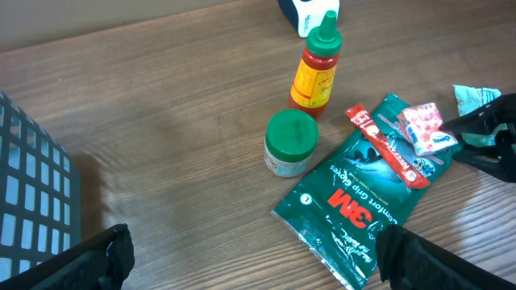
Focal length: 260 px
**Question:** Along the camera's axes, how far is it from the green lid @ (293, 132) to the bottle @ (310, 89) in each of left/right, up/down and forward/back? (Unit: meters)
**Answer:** right 0.028, then up 0.060, then forward 0.031

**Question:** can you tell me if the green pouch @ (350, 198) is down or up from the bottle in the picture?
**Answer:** down

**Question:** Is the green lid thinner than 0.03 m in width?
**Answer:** no

